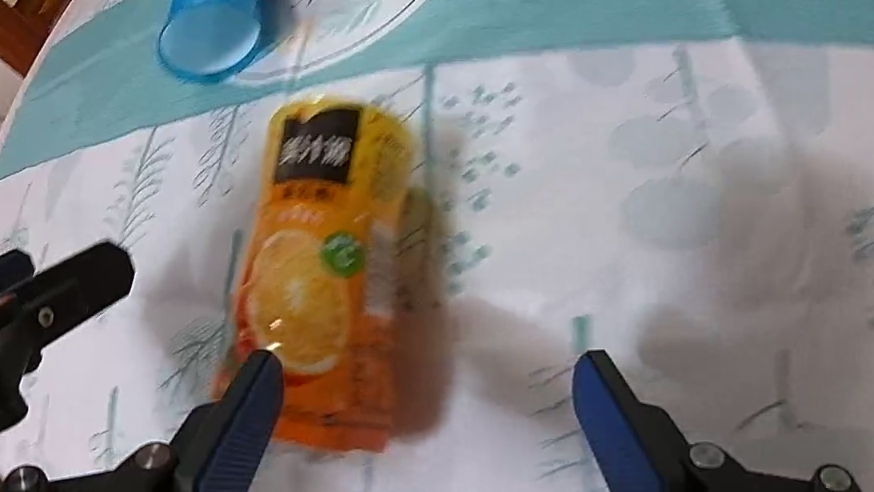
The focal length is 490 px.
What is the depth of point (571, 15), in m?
0.23
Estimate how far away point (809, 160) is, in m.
0.16
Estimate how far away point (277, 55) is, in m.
0.29
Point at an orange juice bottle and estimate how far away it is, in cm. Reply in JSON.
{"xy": [317, 284], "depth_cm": 14.8}
